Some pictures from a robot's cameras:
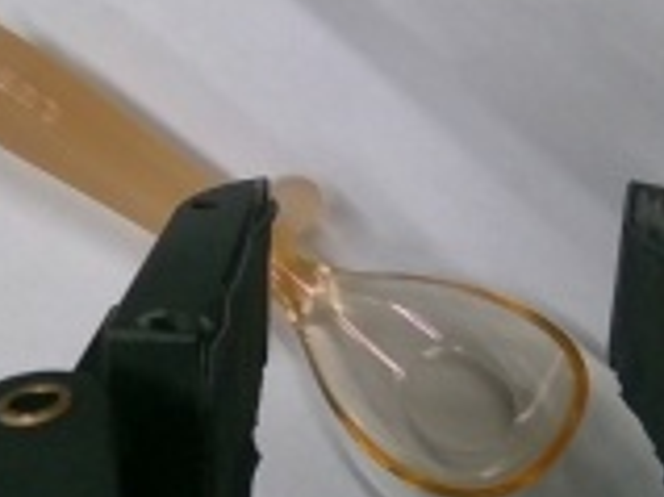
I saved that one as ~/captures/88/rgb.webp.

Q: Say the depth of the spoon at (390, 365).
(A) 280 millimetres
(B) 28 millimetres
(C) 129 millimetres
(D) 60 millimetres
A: (C)
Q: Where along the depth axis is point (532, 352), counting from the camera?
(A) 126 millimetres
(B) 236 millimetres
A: (A)
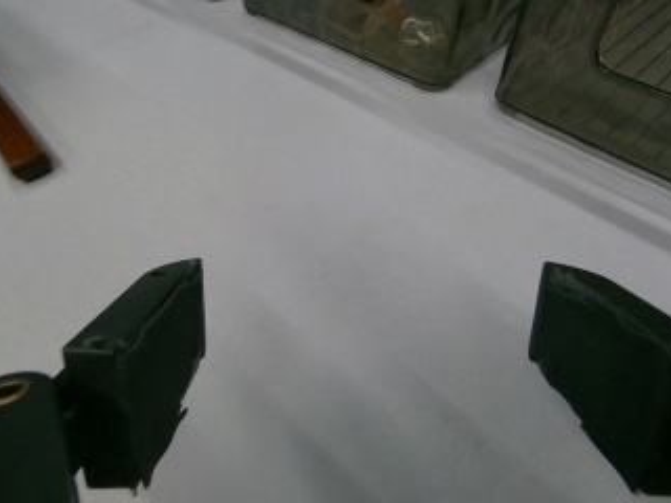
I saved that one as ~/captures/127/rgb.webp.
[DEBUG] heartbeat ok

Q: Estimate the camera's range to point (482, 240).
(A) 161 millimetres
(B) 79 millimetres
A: (A)
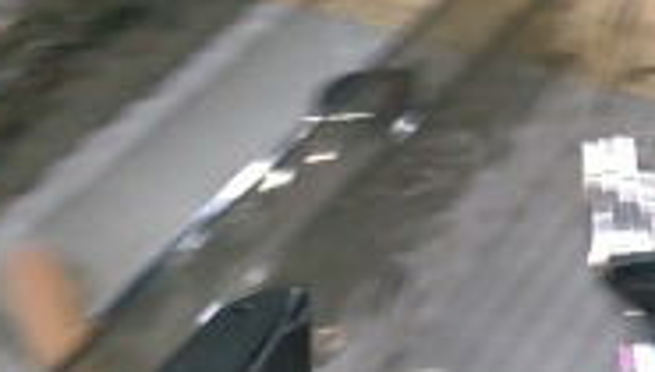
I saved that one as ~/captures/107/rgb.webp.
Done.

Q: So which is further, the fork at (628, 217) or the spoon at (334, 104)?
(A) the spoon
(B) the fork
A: (B)
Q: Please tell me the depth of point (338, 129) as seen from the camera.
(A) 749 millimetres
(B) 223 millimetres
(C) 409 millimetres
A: (B)
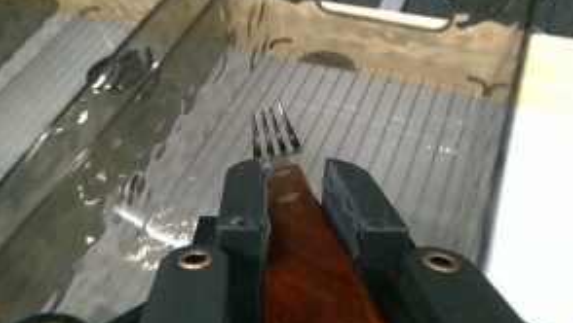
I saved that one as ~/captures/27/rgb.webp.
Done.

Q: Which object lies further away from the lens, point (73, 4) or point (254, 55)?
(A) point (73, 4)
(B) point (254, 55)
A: (A)
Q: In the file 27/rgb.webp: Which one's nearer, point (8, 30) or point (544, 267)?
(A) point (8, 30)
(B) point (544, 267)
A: (B)
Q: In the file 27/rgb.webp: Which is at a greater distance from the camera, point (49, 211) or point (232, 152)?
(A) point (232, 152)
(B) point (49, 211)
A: (A)
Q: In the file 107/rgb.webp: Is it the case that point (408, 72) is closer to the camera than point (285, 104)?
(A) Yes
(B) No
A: (A)
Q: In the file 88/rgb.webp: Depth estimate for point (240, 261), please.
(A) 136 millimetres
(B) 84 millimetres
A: (B)
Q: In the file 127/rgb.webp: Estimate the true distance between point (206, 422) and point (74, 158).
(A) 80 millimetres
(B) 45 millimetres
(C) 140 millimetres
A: (C)
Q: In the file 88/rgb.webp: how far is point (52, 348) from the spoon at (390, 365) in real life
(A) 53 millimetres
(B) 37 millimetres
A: (A)
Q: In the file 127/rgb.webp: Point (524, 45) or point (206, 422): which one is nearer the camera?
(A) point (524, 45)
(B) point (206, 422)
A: (B)
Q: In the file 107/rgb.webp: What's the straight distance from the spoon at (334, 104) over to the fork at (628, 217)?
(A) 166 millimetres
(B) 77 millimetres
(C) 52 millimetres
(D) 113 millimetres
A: (D)
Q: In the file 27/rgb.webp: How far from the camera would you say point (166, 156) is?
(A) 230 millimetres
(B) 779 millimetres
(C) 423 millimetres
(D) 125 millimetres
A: (A)
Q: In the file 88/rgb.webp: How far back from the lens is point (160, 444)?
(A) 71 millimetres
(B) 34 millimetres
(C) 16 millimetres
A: (A)
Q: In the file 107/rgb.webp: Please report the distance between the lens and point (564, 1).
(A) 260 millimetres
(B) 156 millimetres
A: (A)
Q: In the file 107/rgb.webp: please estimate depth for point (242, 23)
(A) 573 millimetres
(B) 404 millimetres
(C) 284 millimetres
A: (B)
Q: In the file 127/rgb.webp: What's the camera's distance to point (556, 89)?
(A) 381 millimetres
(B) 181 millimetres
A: (B)
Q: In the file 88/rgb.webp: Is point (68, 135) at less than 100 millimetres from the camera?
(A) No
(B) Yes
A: (A)
